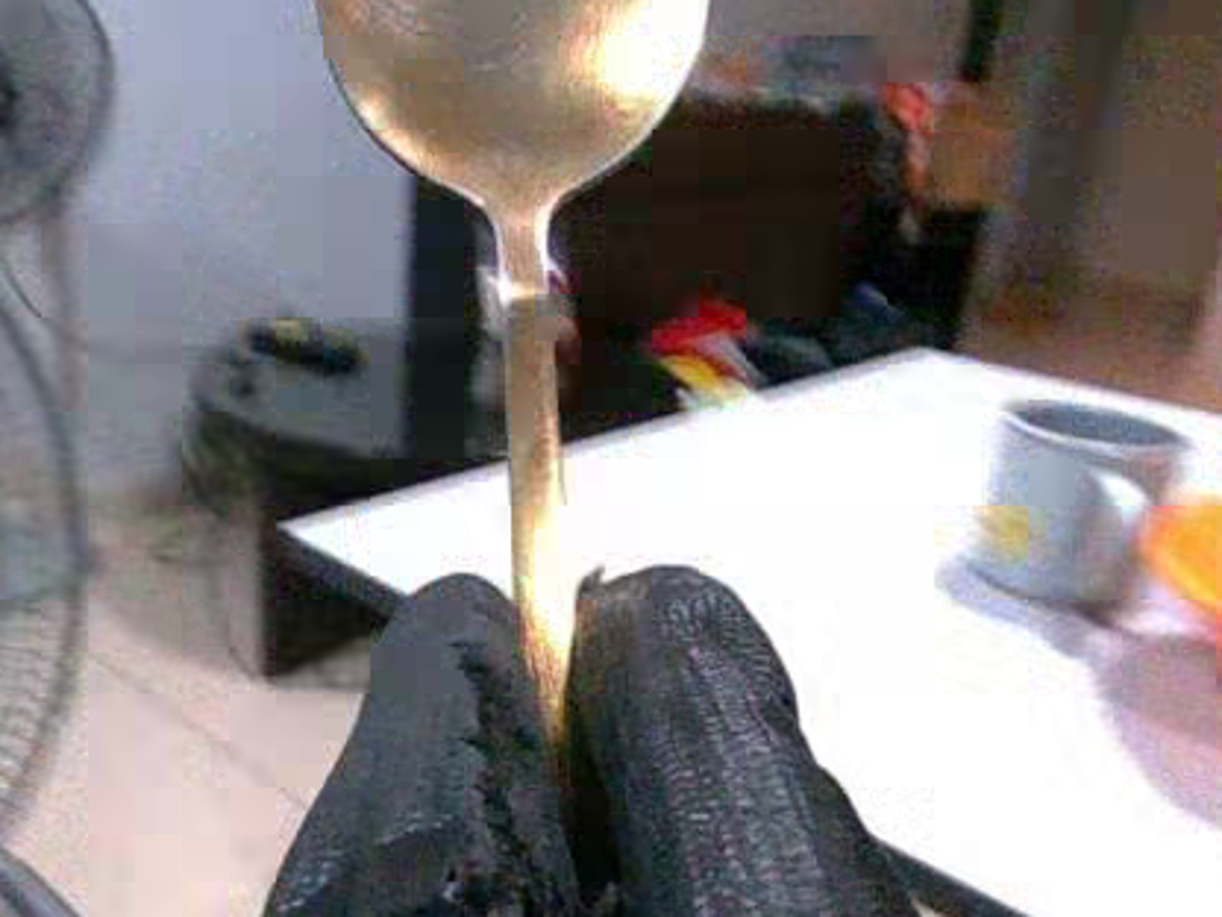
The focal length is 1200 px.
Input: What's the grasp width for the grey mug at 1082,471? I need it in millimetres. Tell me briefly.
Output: The grey mug at 1082,471: about 58 millimetres.
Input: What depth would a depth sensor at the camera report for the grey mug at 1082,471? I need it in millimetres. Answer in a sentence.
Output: The depth is 463 millimetres.
